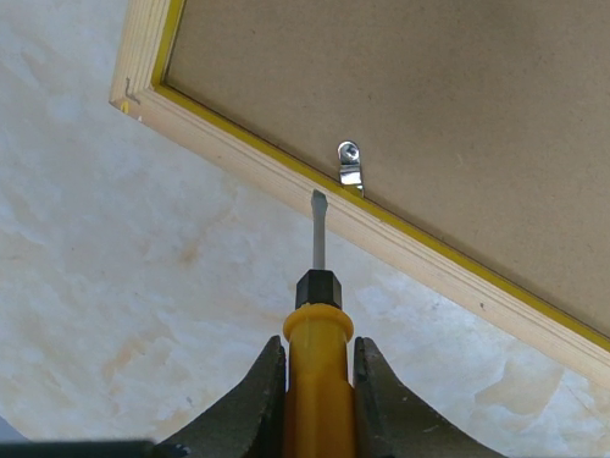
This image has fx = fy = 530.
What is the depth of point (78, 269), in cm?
28.4
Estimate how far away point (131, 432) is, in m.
0.349
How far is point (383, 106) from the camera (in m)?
0.186
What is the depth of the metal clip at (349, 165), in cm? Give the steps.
Real size ≈ 1.7 cm
Opposite edges: (347, 141), (352, 185)
Apparent size = sqrt((352 - 347)^2 + (185 - 141)^2) = 44 px
Depth = focal length * real size / apparent size = 530 * 1.7 / 44 = 20.5 cm
